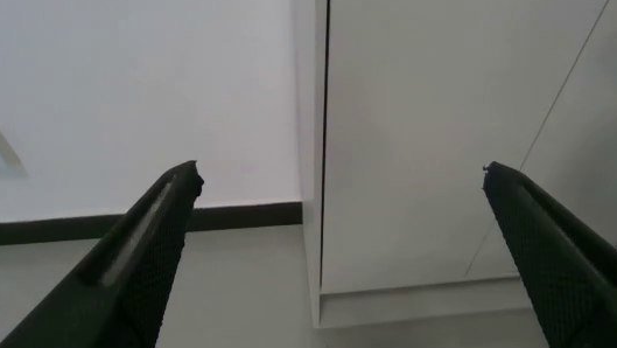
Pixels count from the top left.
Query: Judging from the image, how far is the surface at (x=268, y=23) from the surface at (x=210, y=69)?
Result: 0.113 metres
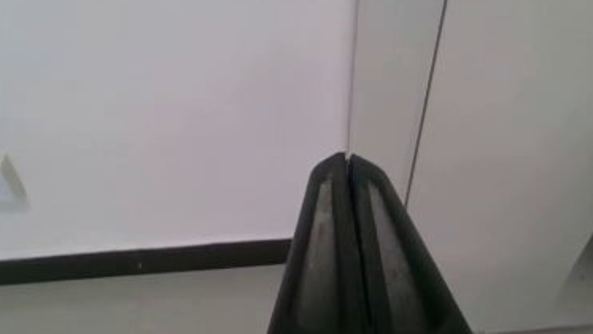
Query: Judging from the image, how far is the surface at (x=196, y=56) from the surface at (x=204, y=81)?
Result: 0.037 metres
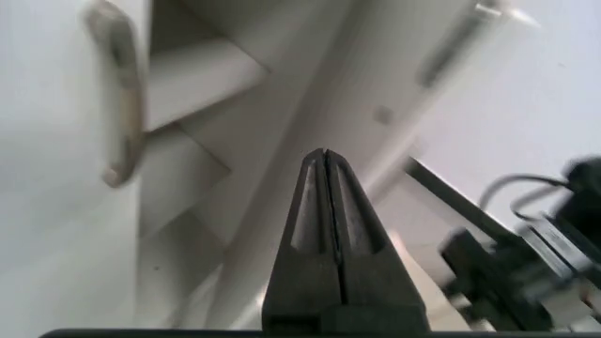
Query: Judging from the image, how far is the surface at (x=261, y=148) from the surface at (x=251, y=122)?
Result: 0.050 metres
